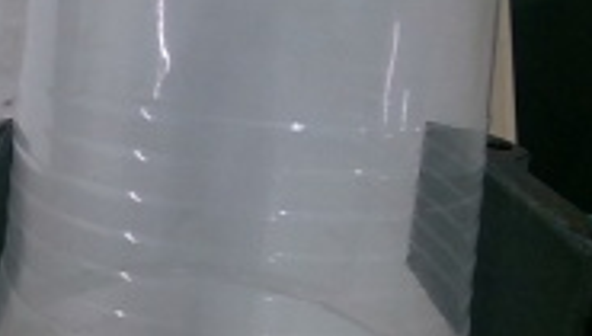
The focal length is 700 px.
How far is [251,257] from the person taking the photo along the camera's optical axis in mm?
88

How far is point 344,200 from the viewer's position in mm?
90

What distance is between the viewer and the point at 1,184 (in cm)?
9.2

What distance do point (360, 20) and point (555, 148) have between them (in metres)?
0.29

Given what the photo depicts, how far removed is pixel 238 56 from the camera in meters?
0.09

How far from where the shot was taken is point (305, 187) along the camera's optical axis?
0.291ft

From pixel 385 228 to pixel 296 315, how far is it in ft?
0.05

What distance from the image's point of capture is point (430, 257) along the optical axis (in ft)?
0.31

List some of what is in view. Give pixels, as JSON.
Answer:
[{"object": "cup", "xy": [264, 177]}]

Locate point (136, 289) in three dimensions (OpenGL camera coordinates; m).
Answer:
(-0.021, -0.016, -0.088)

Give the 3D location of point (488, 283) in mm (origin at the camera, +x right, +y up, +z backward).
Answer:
(25, -15, -99)

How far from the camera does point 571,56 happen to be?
1.191 feet

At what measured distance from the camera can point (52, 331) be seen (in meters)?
0.09

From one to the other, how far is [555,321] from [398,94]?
0.105 ft

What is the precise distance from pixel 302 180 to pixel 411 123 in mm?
16
